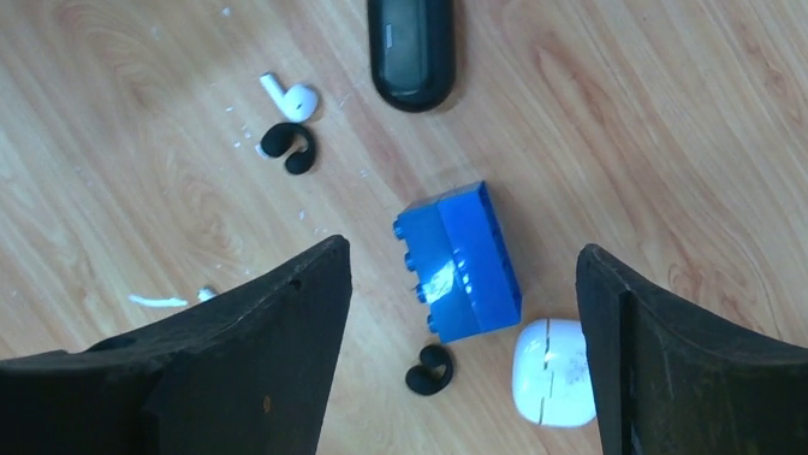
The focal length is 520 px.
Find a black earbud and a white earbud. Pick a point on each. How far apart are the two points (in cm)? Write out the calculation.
Black earbud: at (277, 142), depth ≈ 25.2 cm
White earbud: at (295, 100), depth ≈ 24.6 cm
Gap in the image plane ≈ 2.2 cm
Depth gap = 25.2 − 24.6 = 0.6 cm
Distance = √(gap in the image plane² + depth gap²) = √(2.2² + 0.6²) = 2.3 cm
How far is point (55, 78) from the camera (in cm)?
26.7
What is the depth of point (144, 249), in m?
0.279
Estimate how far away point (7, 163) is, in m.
0.277
